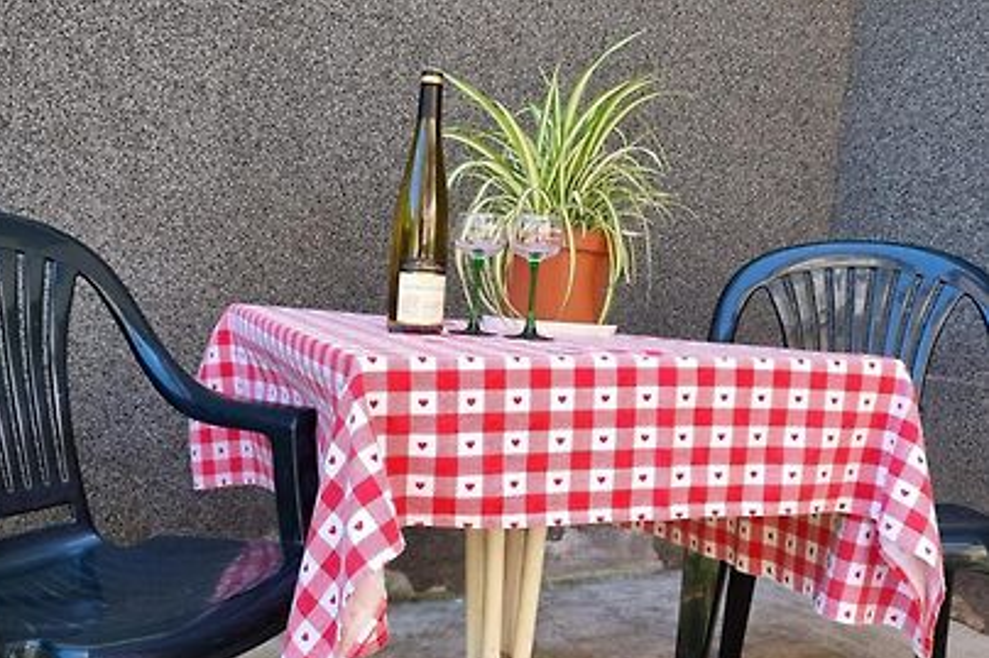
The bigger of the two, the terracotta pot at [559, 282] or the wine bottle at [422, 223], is the wine bottle.
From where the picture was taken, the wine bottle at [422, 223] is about 6 feet away.
